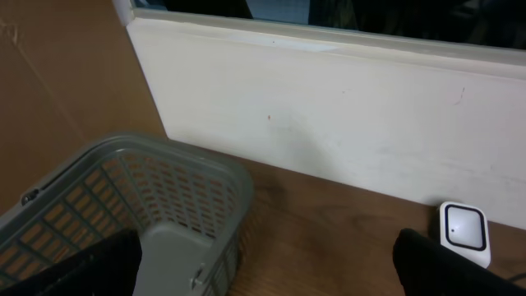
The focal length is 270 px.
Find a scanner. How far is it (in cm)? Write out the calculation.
Pixel: (464, 230)
Endpoints: (439, 237), (488, 233)
Size in the image = sqrt((488 - 439)^2 + (237 - 233)^2) = 49 px
True size: about 9.4 cm
Depth = focal length * true size / size in the image = 270 * 9.4 / 49 = 51.8 cm
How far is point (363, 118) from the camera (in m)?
0.57
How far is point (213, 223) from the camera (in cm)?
52.4
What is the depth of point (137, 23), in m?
0.61
